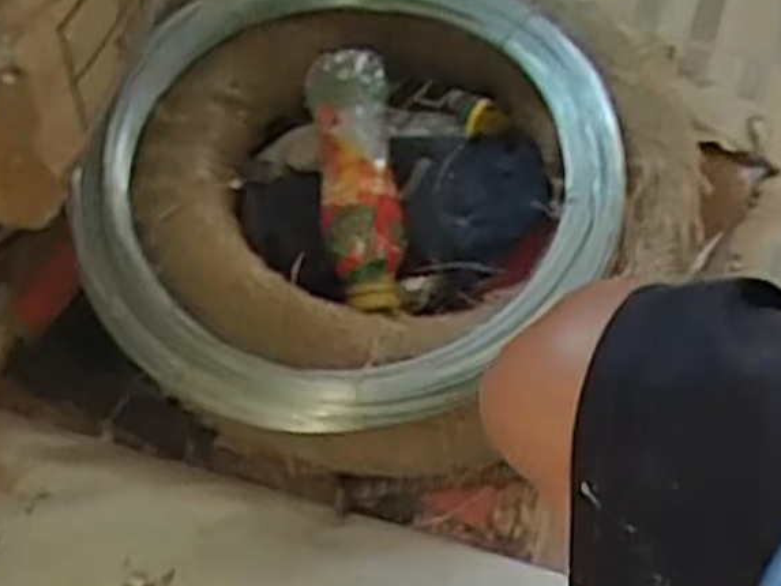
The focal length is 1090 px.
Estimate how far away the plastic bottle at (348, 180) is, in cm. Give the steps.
Edges: (342, 48), (371, 312)
Physical size ≈ 19.2 cm
Size in pixels = √((371 - 342)² + (312 - 48)²) = 266 px
Depth = focal length × physical size / size in pixels = 1090 × 19.2 / 266 = 78.7 cm
